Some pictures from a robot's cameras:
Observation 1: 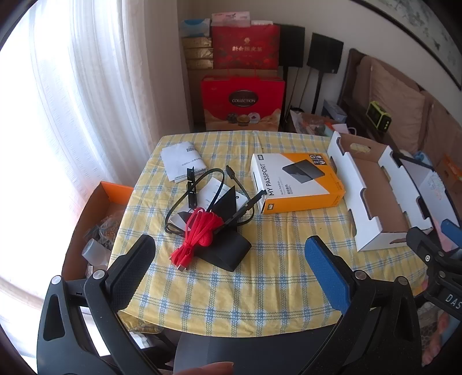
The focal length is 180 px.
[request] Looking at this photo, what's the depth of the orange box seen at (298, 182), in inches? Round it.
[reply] 10 in
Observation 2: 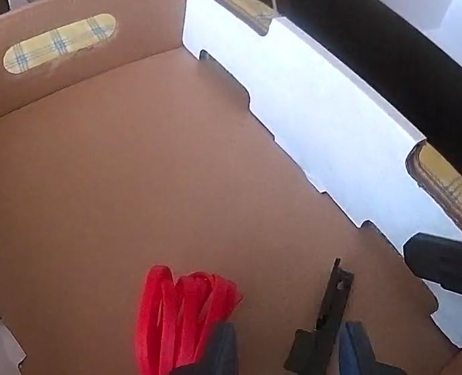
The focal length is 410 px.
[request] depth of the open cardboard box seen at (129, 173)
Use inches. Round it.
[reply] 8 in
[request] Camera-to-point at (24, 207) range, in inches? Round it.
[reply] 7 in
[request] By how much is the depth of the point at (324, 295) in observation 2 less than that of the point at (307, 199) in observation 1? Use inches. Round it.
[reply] 3 in
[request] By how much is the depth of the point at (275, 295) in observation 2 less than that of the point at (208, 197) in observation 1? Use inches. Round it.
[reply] 5 in
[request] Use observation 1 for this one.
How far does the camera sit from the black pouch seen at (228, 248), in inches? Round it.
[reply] 8 in
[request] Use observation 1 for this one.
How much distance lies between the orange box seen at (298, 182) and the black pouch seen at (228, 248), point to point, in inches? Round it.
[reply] 6 in
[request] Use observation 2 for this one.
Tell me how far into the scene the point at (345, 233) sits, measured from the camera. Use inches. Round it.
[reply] 8 in
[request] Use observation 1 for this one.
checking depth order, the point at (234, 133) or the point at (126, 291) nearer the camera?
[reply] the point at (126, 291)
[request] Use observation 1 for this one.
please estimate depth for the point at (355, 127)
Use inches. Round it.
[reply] 28 in
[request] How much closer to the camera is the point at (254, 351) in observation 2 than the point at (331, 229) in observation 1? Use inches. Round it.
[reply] 4 in
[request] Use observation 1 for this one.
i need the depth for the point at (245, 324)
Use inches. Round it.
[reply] 6 in
